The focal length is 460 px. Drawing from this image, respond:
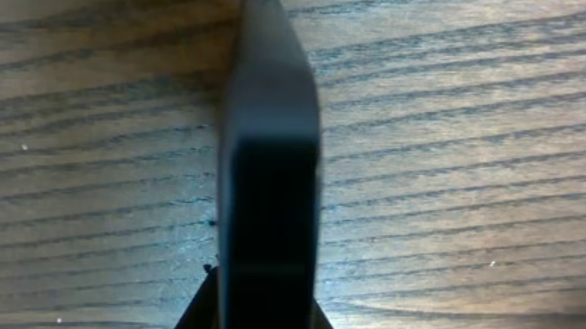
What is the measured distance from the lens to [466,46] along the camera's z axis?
11.5 centimetres

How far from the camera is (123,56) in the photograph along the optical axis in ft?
0.346

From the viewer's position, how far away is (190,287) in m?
0.139

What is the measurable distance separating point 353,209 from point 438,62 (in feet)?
0.153

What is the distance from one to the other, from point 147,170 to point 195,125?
1.8cm

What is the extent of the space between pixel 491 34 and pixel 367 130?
0.039m

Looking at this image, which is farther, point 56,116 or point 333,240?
point 333,240

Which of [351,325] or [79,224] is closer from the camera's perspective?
[79,224]

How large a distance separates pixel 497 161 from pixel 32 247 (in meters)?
0.134

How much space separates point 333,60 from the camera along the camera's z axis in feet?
0.369

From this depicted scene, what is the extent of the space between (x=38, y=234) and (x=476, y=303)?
0.450 ft

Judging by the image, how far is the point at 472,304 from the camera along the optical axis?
0.511 feet

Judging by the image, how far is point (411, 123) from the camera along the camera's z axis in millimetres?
123

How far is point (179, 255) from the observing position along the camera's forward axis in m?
0.133

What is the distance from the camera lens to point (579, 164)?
0.445 ft

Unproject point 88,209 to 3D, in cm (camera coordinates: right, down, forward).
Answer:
(-5.7, 1.2, 12.3)

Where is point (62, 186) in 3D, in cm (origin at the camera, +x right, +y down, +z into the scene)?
(-6.2, 0.6, 11.9)

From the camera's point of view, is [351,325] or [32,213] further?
[351,325]

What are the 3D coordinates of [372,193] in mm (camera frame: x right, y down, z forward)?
(22, 8, 132)

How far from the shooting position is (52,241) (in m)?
0.126

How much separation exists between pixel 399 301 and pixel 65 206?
10.6 centimetres
